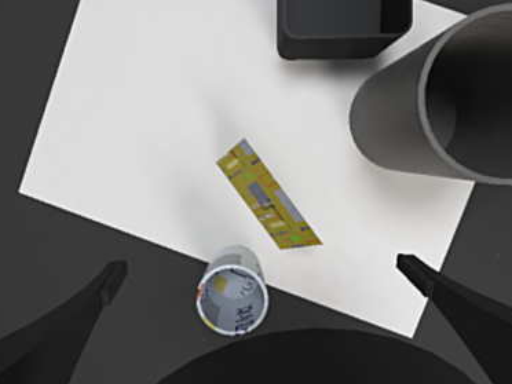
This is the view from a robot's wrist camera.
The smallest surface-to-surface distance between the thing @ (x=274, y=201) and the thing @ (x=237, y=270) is 1.9 cm.
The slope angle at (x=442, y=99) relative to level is 0 deg.
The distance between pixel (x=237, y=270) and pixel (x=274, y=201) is 7.4 cm.
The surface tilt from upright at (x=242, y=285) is 90 deg.
